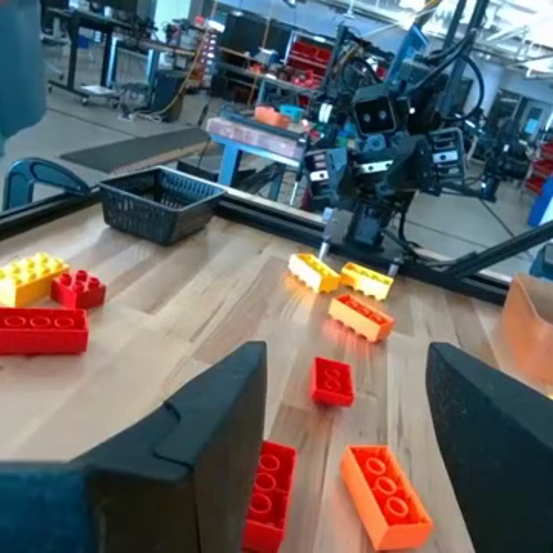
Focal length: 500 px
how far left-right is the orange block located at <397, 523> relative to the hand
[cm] 3.9 cm to the right
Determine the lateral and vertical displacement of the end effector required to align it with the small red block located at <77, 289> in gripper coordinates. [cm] 21.2 cm to the left; 9.7 cm down
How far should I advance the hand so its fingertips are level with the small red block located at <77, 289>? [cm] 30.2 cm
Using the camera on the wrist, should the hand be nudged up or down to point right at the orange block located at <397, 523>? down
